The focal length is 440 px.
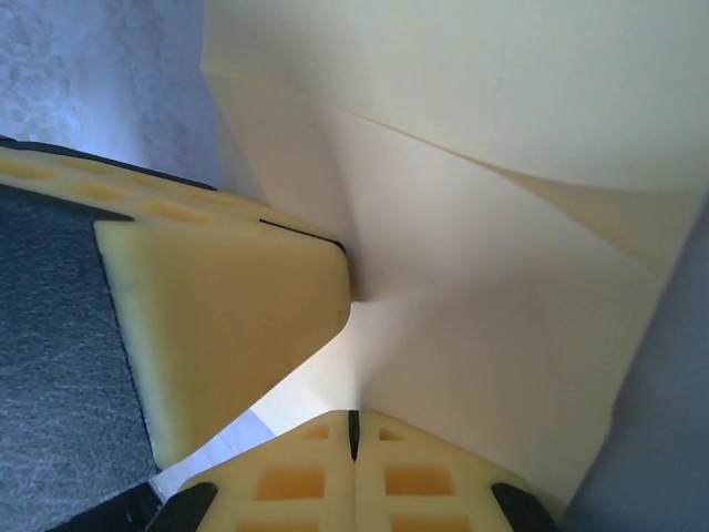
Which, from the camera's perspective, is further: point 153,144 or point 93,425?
point 153,144

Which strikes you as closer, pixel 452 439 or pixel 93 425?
pixel 93 425

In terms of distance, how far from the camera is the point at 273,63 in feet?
0.267

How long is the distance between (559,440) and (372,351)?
0.118ft

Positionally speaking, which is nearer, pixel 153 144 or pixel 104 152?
pixel 153 144

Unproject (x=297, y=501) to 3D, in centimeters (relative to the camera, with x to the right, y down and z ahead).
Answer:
(-0.8, 3.2, 6.0)

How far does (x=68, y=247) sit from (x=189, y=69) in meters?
0.072

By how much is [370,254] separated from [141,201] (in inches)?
1.50

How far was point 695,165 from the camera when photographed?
4.1 centimetres

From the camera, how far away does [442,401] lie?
0.246 feet

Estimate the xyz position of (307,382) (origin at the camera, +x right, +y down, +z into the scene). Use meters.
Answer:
(-0.012, 0.027, 0.107)

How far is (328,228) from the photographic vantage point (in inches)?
3.30

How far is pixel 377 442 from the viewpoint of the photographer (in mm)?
77

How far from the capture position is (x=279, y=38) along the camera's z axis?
0.256 ft

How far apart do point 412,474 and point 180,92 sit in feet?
0.343

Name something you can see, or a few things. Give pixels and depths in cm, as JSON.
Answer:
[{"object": "paper", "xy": [499, 277], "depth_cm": 6.0}]

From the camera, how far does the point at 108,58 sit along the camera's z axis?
14.1 centimetres

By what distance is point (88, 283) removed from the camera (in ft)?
0.166
